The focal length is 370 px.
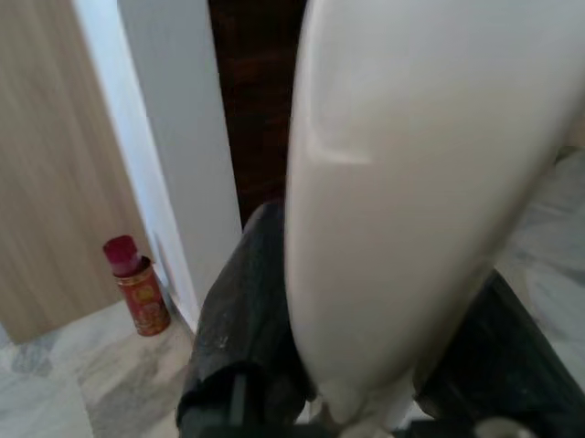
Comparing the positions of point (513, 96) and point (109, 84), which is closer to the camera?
point (513, 96)

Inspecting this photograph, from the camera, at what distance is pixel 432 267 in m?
0.059

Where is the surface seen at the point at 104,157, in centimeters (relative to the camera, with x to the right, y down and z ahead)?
(-51.8, -15.9, 101.3)

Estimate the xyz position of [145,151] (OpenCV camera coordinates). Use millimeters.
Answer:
(-309, -133, 775)

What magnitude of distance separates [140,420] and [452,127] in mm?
1024

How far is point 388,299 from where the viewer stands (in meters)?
0.063

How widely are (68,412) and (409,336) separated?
109.6 centimetres

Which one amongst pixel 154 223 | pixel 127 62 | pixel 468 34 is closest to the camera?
pixel 468 34

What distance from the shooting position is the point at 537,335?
0.068 meters

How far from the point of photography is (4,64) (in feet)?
2.709

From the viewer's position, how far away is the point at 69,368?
998 millimetres

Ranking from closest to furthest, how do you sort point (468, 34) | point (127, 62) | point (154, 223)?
point (468, 34) → point (127, 62) → point (154, 223)

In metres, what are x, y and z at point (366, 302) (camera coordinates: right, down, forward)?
(0.013, 0.015, 0.063)

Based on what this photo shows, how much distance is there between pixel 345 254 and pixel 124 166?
3.659 feet

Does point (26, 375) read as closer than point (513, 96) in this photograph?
No

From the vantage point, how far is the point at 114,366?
0.999 m

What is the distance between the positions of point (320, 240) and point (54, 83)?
105.3 centimetres

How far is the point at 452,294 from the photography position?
62 mm

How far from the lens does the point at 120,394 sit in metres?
0.923

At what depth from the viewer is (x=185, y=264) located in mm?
832

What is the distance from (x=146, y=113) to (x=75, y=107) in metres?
0.388

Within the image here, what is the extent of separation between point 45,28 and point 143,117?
39.6cm
